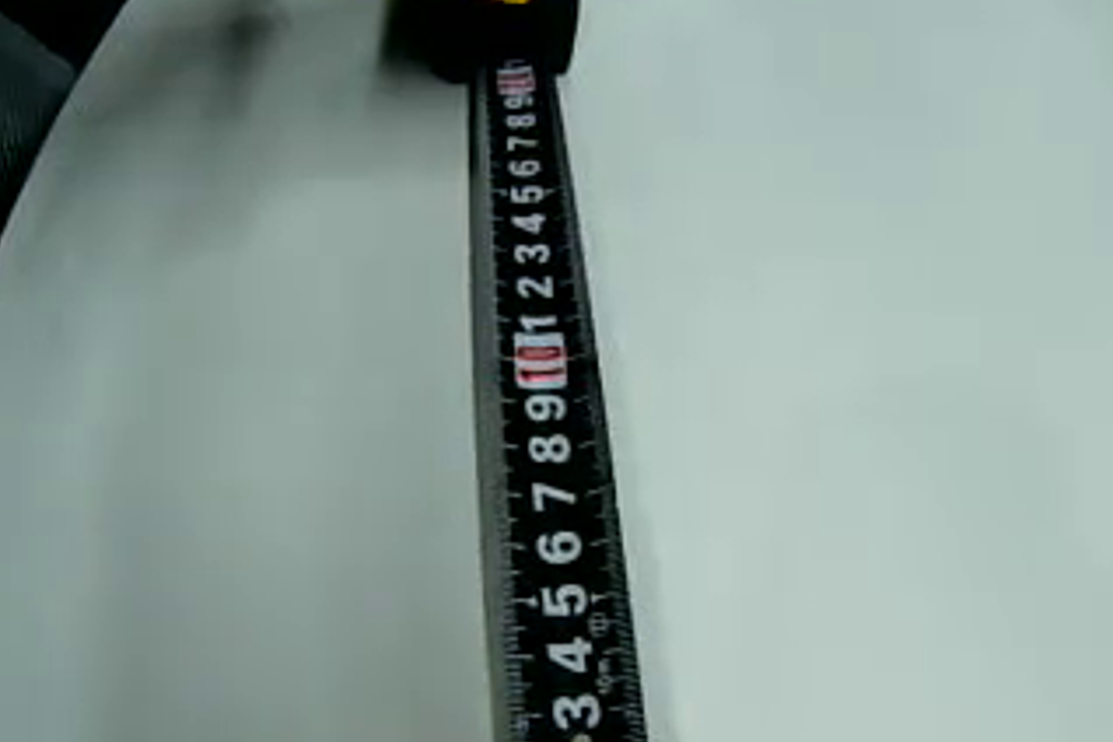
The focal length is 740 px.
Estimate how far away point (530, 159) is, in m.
0.168
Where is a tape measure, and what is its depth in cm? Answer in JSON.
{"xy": [568, 677], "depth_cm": 11.7}
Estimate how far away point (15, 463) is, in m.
0.161
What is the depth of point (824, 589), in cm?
14.4
